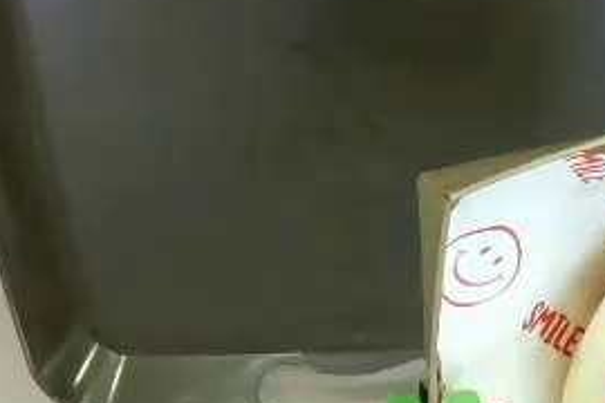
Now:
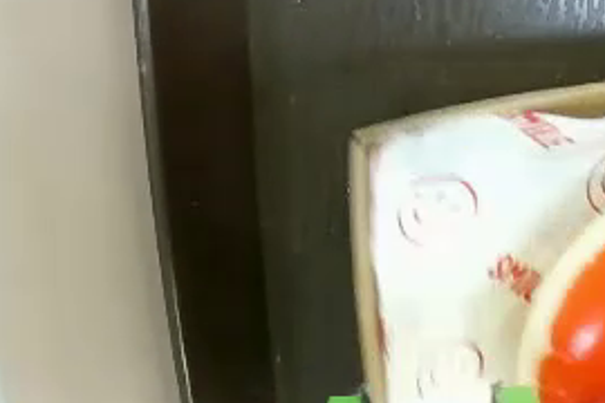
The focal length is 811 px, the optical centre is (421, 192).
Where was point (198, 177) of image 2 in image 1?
out of view
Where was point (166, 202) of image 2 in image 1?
out of view
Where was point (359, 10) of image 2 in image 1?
out of view
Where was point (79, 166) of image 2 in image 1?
out of view
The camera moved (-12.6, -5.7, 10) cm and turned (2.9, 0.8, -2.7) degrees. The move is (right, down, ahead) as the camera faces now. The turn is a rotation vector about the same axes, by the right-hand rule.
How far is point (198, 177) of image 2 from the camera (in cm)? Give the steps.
In image 1: out of view, so can't triangulate
Depth by eye ≈ 17.9 cm
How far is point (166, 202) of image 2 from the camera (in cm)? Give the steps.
In image 1: out of view, so can't triangulate
Depth by eye ≈ 17.1 cm
